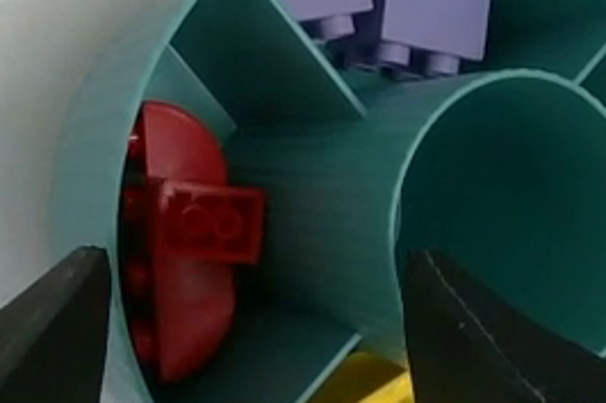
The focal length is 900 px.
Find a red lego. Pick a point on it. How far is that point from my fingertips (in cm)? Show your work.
Where the fingertips would meet: pixel (254, 264), depth ≈ 14.9 cm
Red lego: pixel (192, 226), depth ≈ 19.5 cm
Forward = object depth - fingertip depth = 19.5 - 14.9 = 4.6 cm
Right of the fingertips ≈ -1.4 cm
Down from the fingertips ≈ -0.2 cm
Total distance = √(forward² + right² + down²) = √(4.6² + (-1.4)² + (-0.2)²) = 4.8 cm
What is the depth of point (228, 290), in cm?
20.5
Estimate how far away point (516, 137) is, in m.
0.203
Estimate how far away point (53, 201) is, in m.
0.239
